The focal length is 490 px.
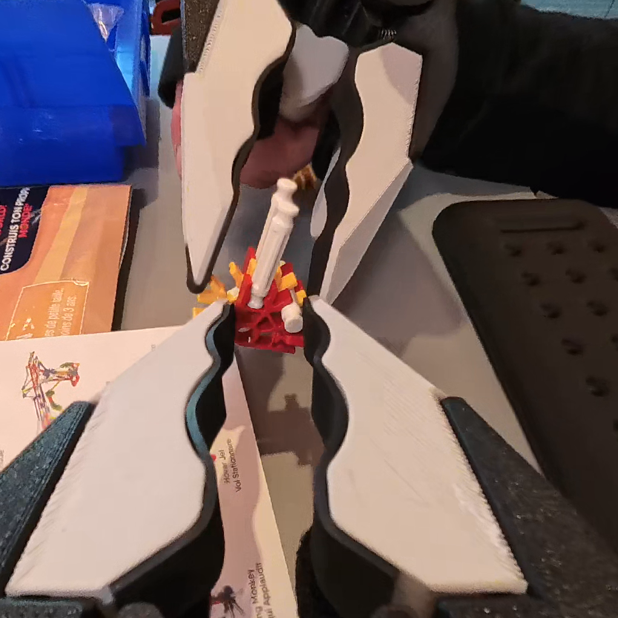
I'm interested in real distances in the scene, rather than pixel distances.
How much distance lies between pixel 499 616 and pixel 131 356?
17.6cm

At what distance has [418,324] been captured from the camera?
249mm

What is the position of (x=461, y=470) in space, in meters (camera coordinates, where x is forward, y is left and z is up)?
(0.079, -0.025, -0.027)

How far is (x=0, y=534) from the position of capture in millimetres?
63

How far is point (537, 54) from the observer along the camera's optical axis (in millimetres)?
305

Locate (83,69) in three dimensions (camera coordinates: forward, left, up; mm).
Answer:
(248, 113, 116)

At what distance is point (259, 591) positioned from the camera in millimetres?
154

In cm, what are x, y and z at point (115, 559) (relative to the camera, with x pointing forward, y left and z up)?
(6.1, 2.6, -3.4)

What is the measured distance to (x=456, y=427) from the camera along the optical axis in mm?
88

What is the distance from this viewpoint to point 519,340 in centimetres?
22.8

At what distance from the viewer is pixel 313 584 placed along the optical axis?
0.529 ft

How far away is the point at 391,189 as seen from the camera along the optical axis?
0.169 meters

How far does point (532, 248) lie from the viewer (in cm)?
26.7
